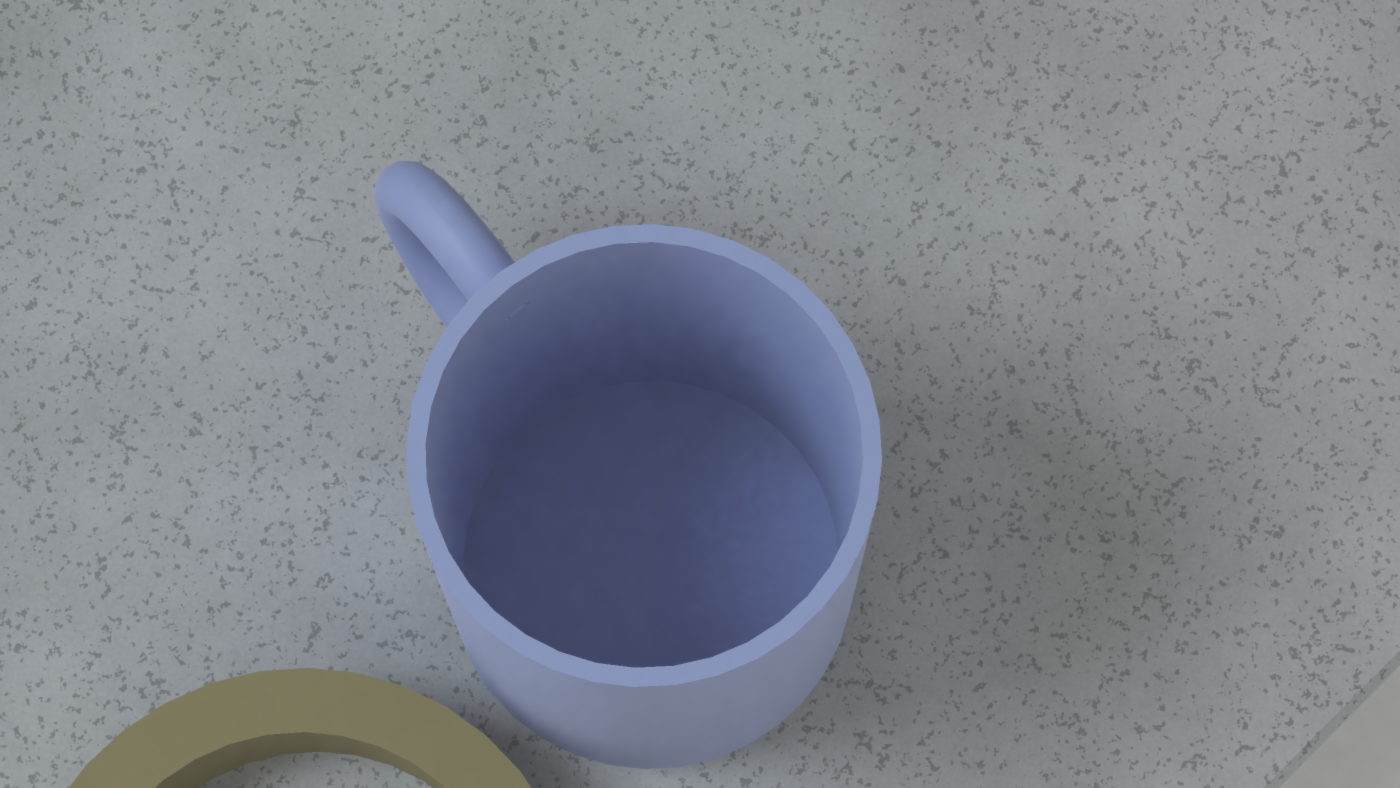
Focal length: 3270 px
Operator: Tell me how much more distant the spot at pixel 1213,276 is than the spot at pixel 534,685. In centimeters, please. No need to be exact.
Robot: Just about 8 cm.
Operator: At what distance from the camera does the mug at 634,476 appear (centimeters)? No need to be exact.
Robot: Estimated at 60 cm.
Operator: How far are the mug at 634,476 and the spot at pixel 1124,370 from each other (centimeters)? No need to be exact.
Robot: 9 cm or so.
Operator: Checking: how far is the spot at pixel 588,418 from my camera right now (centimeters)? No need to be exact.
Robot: Looks like 61 cm.
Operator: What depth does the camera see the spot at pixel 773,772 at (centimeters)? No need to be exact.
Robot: The depth is 59 cm.
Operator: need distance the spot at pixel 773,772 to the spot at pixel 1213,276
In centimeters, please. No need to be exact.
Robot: Estimated: 13 cm.
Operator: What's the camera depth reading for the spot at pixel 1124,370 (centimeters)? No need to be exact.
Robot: Maybe 61 cm.
